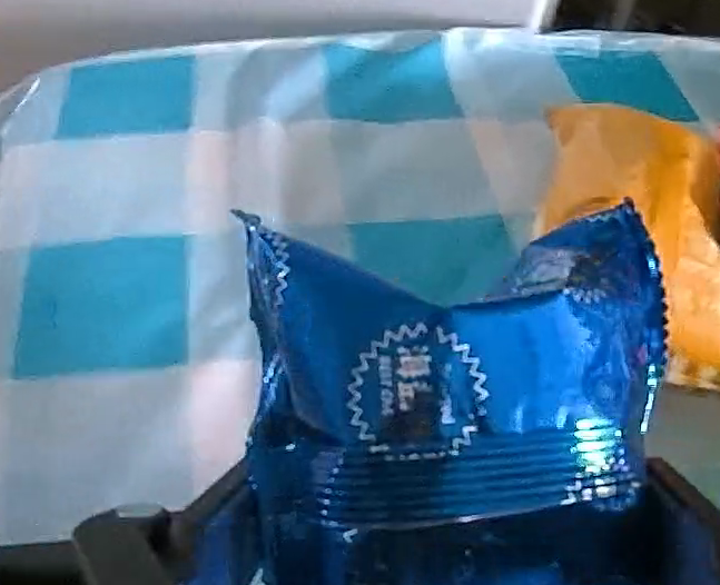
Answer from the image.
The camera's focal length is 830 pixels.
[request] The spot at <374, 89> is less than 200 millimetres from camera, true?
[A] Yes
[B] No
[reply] [B] No
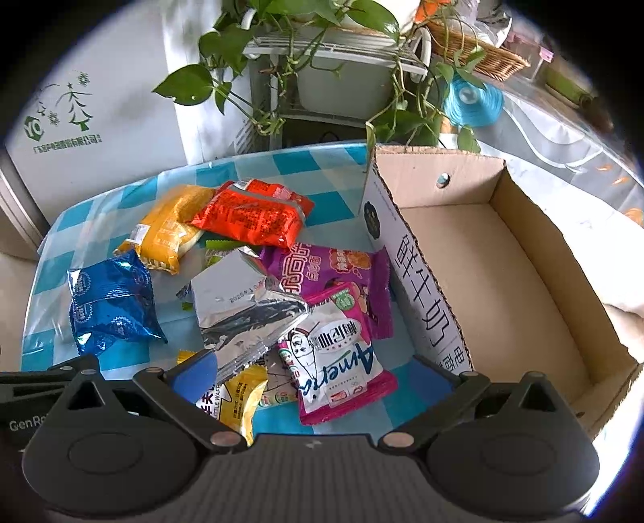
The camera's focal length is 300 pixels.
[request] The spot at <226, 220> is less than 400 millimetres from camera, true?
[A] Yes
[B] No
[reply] [A] Yes
